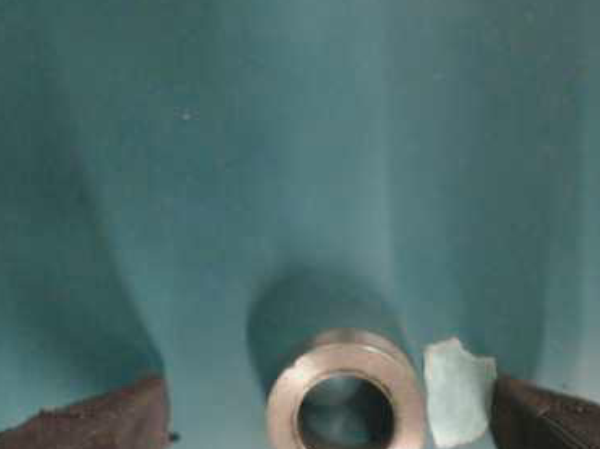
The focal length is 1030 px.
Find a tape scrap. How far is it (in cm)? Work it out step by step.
Position in the image: (458, 393)
Endpoints: (456, 337), (467, 443)
Size in pixels = √((467 - 456)² + (443 - 337)²) = 107 px
Physical size ≈ 1.8 cm
Depth = focal length · physical size / size in pixels = 1030 · 1.8 / 107 = 17.3 cm
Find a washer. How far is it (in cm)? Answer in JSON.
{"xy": [346, 414], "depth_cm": 16.7}
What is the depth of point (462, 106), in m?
0.15
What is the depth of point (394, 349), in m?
0.16
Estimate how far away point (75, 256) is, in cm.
15.9
